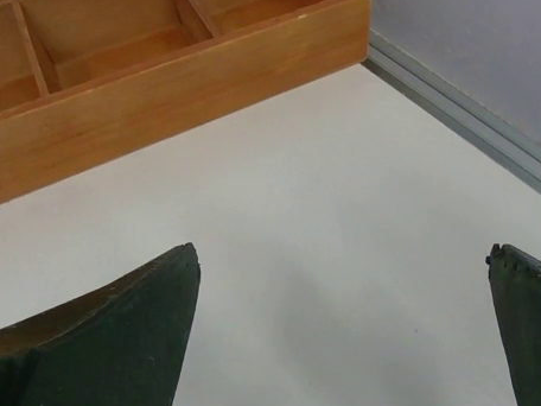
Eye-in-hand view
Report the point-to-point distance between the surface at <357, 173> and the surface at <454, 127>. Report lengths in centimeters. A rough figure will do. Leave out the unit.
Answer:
8
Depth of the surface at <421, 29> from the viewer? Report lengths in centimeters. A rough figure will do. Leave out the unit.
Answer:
35
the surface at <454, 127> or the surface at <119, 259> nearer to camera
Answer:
surface at <119, 259>
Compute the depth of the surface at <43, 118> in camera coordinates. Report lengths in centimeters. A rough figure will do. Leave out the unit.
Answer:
25
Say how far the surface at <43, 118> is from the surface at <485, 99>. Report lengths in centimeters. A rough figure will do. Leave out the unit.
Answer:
27
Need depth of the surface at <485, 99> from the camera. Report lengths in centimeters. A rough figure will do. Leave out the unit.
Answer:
34
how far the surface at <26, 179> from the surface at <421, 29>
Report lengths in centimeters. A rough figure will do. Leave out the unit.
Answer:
27
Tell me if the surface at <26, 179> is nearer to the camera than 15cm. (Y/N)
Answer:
N
